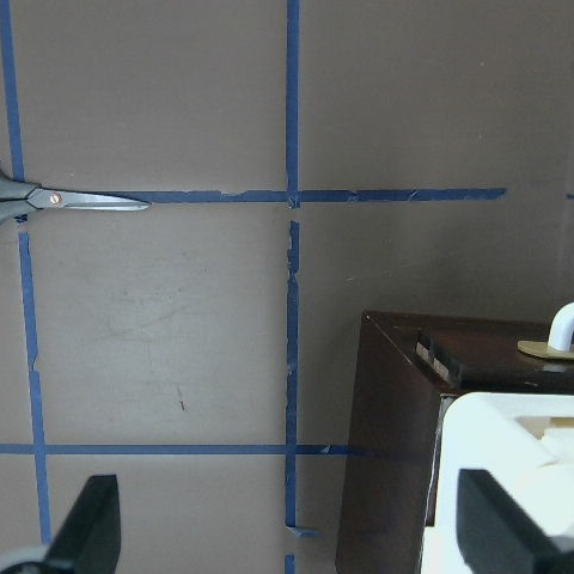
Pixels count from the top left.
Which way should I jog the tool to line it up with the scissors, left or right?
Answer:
left
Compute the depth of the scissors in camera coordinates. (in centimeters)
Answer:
47.9
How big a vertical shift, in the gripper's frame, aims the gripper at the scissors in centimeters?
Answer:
up by 9.9
